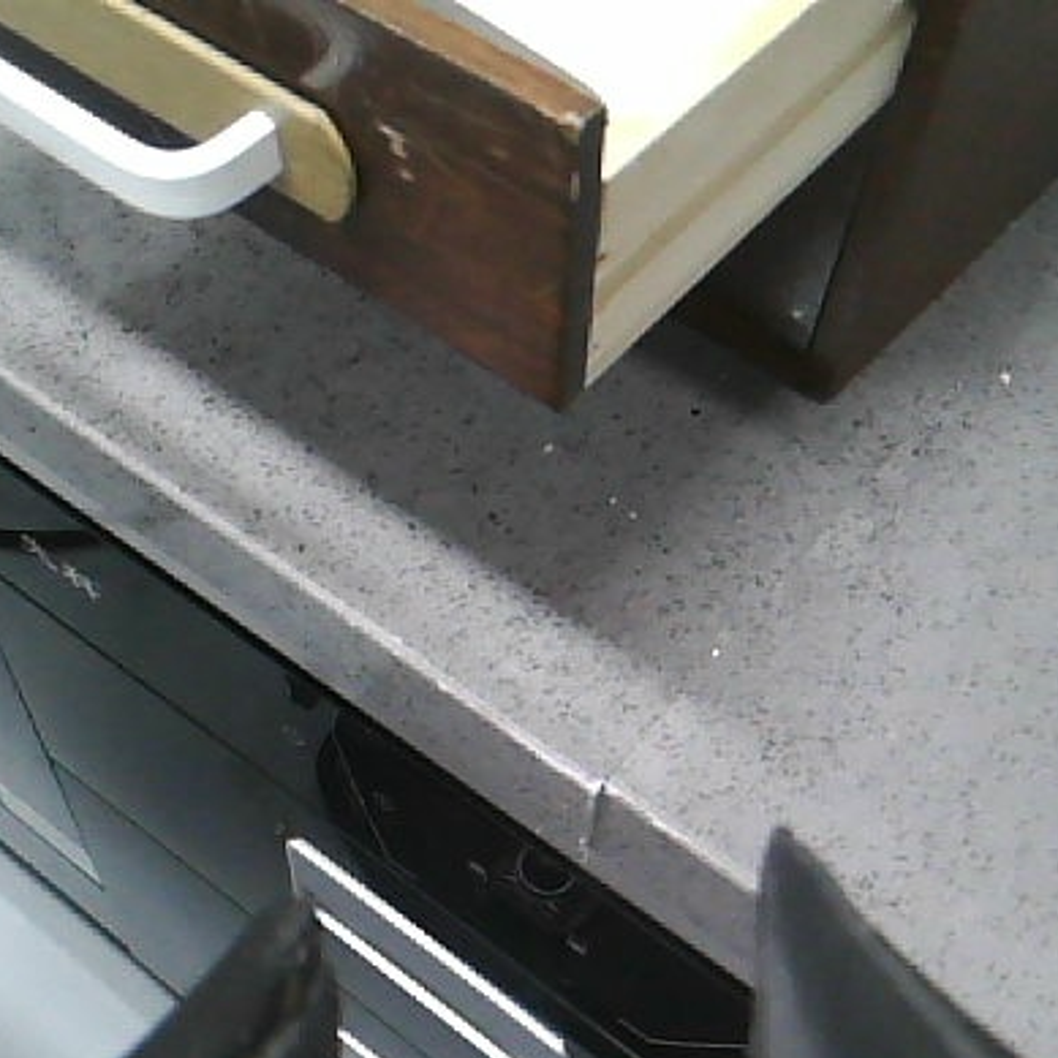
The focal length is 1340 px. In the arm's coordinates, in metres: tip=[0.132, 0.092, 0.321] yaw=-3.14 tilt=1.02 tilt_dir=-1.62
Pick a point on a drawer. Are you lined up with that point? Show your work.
Drawer: pixel (520, 169)
Spot straight below the gripper: below the image
Gap right in the image: about -0.001 m
Gap up in the image: about 0.186 m
Image right, in the arm's axes = (cos(yaw), sin(yaw)) = (cos(-3.14), sin(-3.14)) = (-1.000, -0.002)
Image up, in the arm's axes = (-sin(yaw), cos(yaw)) = (0.002, -1.000)
Move = gap right * image right + gap up * image up = -0.001 * (-1.000, -0.002) + 0.186 * (0.002, -1.000) = (0.001, -0.186) m
New position = tip + move = (0.132, 0.092) + (0.001, -0.186) = (0.133, -0.094) m
Distance to move = sqrt(0.001^2 + (-0.186)^2) = 0.186 m
Lined up (within 0.02 m)? 0.186 >= 0.02, so no
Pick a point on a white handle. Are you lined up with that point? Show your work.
White handle: pixel (205, 178)
Spot straight below the gripper: below the image
Gap right in the image: about -0.068 m
Gap up in the image: about 0.207 m
Image right, in the arm's axes = (cos(yaw), sin(yaw)) = (cos(-3.14), sin(-3.14)) = (-1.000, -0.002)
Image up, in the arm's axes = (-sin(yaw), cos(yaw)) = (0.002, -1.000)
Move = gap right * image right + gap up * image up = -0.068 * (-1.000, -0.002) + 0.207 * (0.002, -1.000) = (0.068, -0.207) m
New position = tip + move = (0.132, 0.092) + (0.068, -0.207) = (0.200, -0.115) m
Distance to move = sqrt(0.068^2 + (-0.207)^2) = 0.218 m
Lined up (within 0.02 m)? 0.218 >= 0.02, so no
